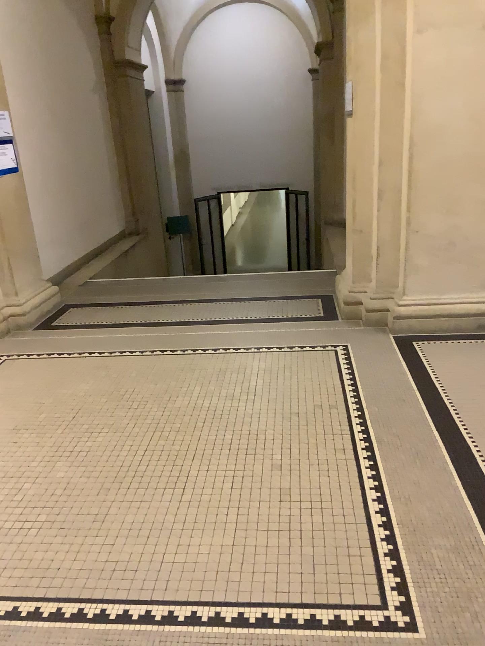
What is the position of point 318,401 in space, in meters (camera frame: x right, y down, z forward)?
(0.45, 0.50, 3.16)

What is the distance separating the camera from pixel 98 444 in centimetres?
288

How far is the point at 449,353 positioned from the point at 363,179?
1.50 metres

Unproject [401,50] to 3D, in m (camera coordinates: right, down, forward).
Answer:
(1.05, -1.75, 3.53)

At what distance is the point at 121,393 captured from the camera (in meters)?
3.44

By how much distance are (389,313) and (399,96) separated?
157 cm

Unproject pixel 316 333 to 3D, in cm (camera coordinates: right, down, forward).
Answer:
(58, 13, 418)

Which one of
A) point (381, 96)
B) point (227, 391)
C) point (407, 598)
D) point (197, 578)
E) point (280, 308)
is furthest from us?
point (280, 308)

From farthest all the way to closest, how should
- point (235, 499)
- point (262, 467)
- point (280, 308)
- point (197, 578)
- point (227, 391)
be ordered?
point (280, 308) > point (227, 391) > point (262, 467) > point (235, 499) > point (197, 578)

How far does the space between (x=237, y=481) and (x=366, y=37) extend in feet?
10.3

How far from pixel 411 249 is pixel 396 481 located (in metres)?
2.05

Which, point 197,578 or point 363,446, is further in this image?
point 363,446

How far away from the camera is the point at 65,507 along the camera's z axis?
240 cm

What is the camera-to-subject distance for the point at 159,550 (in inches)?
83.5

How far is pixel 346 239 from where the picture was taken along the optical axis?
14.8 feet

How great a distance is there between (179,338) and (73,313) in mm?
1295

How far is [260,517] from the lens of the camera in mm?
2260

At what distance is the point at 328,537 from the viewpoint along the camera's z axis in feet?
6.95

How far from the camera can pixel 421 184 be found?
12.4 feet

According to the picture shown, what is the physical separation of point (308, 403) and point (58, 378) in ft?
5.79

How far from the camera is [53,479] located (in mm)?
2607

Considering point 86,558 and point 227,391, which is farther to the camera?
point 227,391

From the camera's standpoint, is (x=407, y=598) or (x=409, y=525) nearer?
(x=407, y=598)
